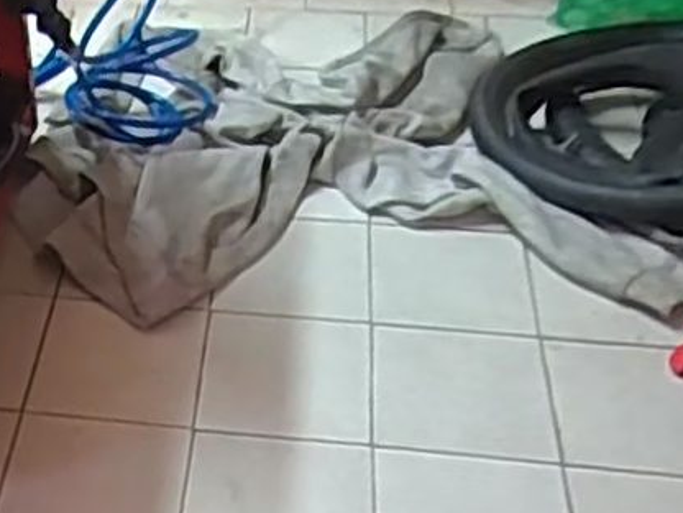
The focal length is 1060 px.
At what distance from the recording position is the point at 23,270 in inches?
55.39

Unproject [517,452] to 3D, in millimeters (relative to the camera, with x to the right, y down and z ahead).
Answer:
(192, 223, 1255)

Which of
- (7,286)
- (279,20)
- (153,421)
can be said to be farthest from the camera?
(279,20)

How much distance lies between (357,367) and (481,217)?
346 mm

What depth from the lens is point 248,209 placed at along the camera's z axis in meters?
1.49

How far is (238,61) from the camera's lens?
1.84 metres

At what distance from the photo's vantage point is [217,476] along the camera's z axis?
1166 millimetres

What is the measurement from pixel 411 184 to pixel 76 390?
0.62 m

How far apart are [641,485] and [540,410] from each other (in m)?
0.14

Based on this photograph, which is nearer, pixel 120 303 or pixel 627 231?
pixel 120 303

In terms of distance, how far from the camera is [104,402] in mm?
1232

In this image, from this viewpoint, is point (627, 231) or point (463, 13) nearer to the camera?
point (627, 231)

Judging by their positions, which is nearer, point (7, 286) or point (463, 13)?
point (7, 286)

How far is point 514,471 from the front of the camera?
1.24 metres

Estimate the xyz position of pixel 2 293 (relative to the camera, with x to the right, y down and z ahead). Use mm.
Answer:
(-447, 45, 1360)

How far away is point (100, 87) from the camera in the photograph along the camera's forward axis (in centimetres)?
163.5

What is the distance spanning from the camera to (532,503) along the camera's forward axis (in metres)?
1.21

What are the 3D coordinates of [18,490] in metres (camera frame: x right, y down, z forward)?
(-0.353, 0.258, 1.116)

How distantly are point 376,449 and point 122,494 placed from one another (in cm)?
29.3

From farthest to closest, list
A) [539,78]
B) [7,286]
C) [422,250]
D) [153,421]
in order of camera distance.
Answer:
[539,78] > [422,250] > [7,286] > [153,421]

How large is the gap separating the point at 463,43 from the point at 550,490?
966mm

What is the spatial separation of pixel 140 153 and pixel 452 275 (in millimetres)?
477

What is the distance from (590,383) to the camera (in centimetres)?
137.4
